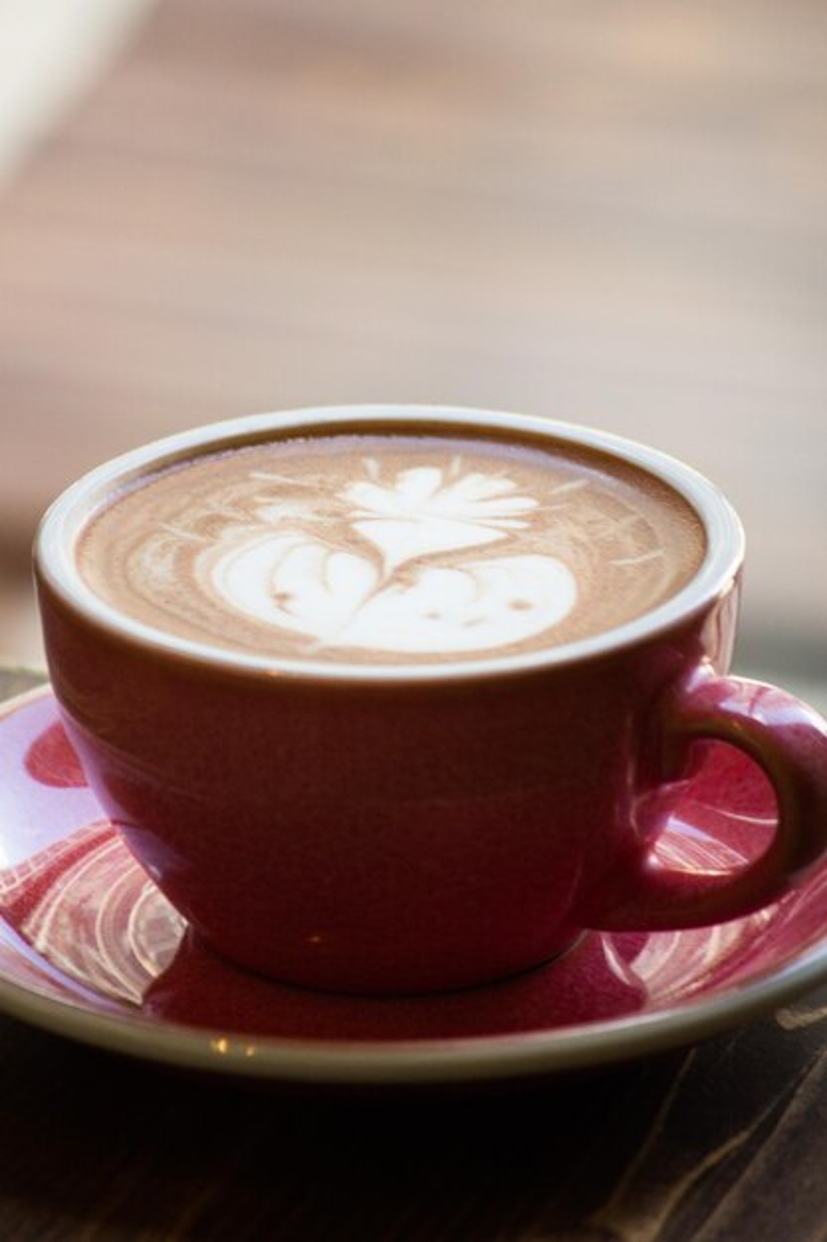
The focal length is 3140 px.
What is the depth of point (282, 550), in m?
0.426
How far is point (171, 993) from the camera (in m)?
0.415
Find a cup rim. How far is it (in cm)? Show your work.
Location: (355, 421)
Edges: (34, 540), (742, 540)
Span in the image = 742 - 34 = 708 px
Actual span ≈ 9.7 cm
Distance from the camera = focal length · actual span / span in the image = 3140 · 9.7 / 708 = 43.0 cm
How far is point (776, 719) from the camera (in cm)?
39.3
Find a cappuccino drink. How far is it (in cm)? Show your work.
Location: (393, 548)
Edges: (78, 554), (703, 542)
Span in the image = √((703 - 78)² + (554 - 542)²) = 625 px
Actual span ≈ 8.5 cm
Distance from the camera = focal length · actual span / span in the image = 3140 · 8.5 / 625 = 42.7 cm
